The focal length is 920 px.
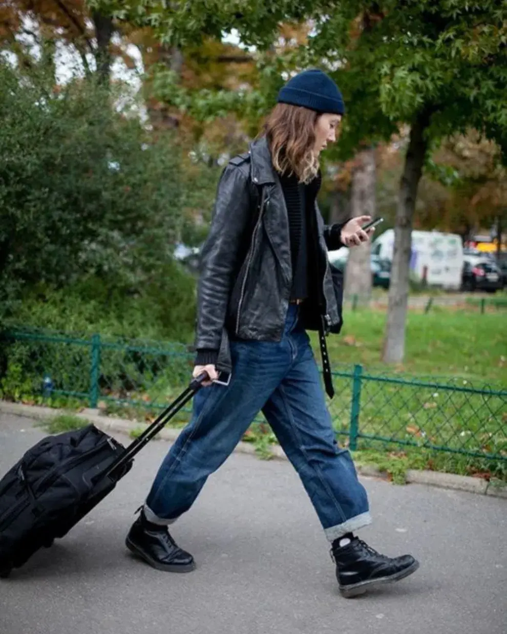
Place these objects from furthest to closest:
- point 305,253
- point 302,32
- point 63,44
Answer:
1. point 302,32
2. point 63,44
3. point 305,253

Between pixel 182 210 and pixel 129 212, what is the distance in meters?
0.69

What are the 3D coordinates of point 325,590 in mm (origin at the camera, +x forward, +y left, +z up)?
(4031, -316, -1195)

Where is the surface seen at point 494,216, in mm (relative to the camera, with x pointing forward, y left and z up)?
(40719, -10627, 4415)

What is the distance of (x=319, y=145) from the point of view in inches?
150

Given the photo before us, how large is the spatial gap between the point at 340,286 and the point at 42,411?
152 inches

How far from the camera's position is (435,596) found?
397 centimetres

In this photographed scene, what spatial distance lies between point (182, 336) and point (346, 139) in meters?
3.19

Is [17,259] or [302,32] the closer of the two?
[17,259]

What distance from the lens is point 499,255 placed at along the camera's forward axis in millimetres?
43375

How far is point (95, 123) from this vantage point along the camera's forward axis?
8.62 meters

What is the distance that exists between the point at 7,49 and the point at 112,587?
624cm

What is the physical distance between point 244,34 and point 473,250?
3246 cm

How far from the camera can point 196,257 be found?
1148 cm

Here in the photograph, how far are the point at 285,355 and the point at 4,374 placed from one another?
4498 millimetres

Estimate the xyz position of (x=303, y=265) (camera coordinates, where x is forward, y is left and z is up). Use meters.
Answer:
(3.93, -0.21, 0.22)

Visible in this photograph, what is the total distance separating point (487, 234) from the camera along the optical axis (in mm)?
58625

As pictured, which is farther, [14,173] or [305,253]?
[14,173]

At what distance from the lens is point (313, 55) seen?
9586 millimetres

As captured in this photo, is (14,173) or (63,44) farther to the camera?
(63,44)

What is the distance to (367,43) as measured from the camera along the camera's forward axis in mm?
9359

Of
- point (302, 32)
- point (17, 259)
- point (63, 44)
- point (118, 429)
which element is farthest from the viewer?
point (302, 32)

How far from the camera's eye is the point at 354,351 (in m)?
11.9
